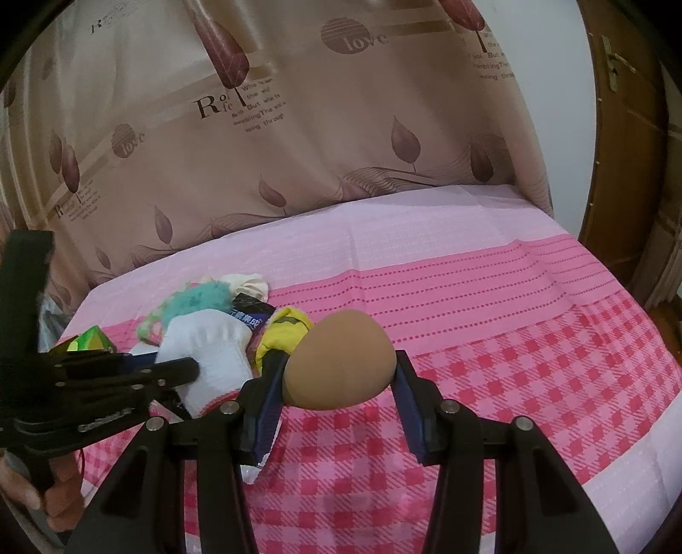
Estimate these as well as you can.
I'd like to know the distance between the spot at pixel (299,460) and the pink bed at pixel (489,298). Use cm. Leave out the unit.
22.9
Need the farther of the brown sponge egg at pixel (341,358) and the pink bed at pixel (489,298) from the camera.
pink bed
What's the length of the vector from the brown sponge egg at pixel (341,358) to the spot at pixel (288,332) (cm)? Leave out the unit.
13.3
